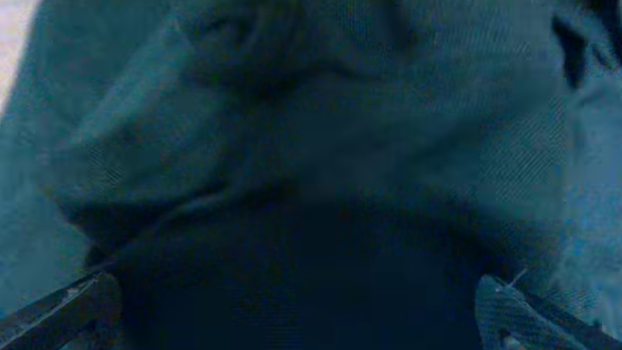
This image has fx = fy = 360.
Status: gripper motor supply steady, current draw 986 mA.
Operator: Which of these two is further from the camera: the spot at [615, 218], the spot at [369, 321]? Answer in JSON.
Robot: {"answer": "spot at [615, 218]"}
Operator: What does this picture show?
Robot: It shows a blurry close-up of dark teal cloth with gripper fingertips at the bottom corners.
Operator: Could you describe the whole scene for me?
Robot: Dark bluish-green fabric fills nearly the whole view, bunched into soft folds with a very dark area in the lower middle. The tips of what look like gripper fingers show at the two bottom corners, and a small pale patch is visible at the upper left. The picture is dim and rather blurry.
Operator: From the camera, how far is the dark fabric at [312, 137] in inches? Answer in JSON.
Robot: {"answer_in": 4.2}
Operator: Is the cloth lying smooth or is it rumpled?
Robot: It is rumpled, with loose folds and creases.
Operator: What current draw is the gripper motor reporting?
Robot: 986 mA
